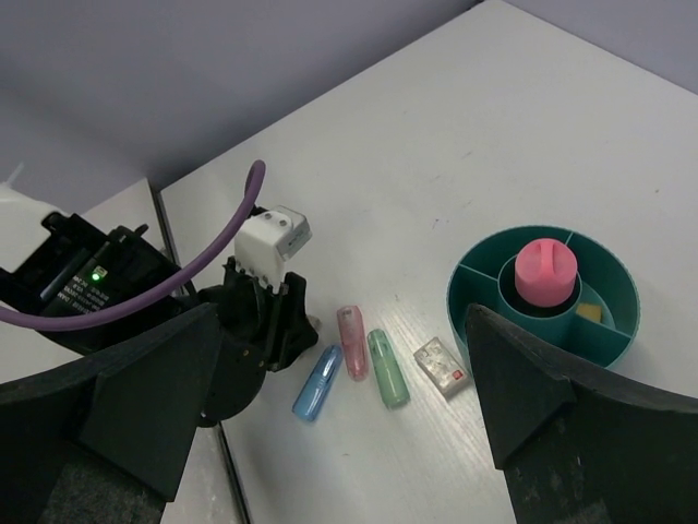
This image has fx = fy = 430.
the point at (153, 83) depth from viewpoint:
670 millimeters
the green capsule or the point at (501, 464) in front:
The point at (501, 464)
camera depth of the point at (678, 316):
400 millimeters
